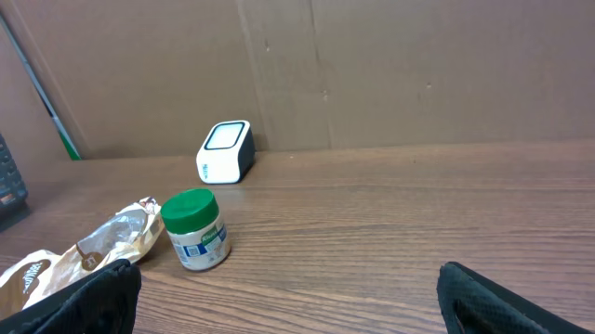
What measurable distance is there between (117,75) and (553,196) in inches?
35.68

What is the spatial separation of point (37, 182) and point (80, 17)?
44.8cm

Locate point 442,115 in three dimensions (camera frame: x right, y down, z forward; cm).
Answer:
(27.0, -9.2, 55.1)

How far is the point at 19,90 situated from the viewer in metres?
0.873

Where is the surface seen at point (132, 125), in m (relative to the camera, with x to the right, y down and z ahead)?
(-0.447, -0.110, 0.825)

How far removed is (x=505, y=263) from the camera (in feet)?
0.992

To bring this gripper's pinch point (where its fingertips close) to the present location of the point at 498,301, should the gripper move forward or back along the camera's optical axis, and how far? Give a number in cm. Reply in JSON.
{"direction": "back", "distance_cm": 2.7}

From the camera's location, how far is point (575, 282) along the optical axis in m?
0.272

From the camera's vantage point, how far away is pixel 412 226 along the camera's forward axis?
0.379m

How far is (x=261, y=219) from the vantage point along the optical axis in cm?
45.5

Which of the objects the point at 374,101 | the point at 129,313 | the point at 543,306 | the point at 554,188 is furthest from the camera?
the point at 374,101

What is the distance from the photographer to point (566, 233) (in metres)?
0.323

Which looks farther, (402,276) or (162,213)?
(162,213)

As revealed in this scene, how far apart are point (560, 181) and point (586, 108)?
16.9 cm

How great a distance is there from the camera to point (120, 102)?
79.9cm

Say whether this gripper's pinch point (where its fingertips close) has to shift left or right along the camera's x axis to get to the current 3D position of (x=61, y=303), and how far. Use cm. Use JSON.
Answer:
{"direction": "left", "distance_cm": 5.1}

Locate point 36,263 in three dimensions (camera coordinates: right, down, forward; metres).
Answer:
(-0.298, 0.112, 0.344)

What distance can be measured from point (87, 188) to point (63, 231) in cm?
18.9

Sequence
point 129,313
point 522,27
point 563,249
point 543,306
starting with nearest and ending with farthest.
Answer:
point 129,313 < point 543,306 < point 563,249 < point 522,27

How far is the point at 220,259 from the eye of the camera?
14.84 inches

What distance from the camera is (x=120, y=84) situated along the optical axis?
77.0 cm

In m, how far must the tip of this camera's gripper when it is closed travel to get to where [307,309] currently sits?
0.232

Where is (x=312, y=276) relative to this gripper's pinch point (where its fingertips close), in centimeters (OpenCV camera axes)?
(2.0, 8.9, 24.0)

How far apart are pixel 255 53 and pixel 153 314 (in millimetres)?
488

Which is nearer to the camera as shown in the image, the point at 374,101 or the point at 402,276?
the point at 402,276

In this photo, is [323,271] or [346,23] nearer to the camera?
[323,271]

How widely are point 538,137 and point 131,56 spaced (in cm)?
86.3
